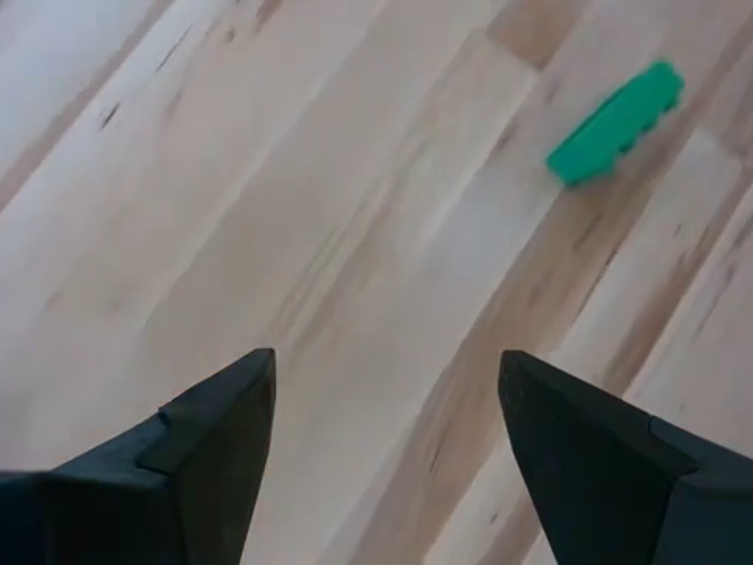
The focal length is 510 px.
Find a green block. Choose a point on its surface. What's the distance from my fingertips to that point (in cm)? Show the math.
Where the fingertips would meet: at (397, 376), depth ≈ 11.0 cm
Green block: at (612, 121), depth ≈ 24.7 cm
Ahead = object depth - fingertip depth = 24.7 - 11.0 = 13.7 cm
Right of the fingertips ≈ 11.8 cm
Down from the fingertips ≈ -10.0 cm
Distance = √(ahead² + right² + down²) = √(13.7² + 11.8² + (-10.0)²) = 20.7 cm
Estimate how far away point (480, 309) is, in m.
0.268
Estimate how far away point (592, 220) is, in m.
0.276
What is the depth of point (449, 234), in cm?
26.9
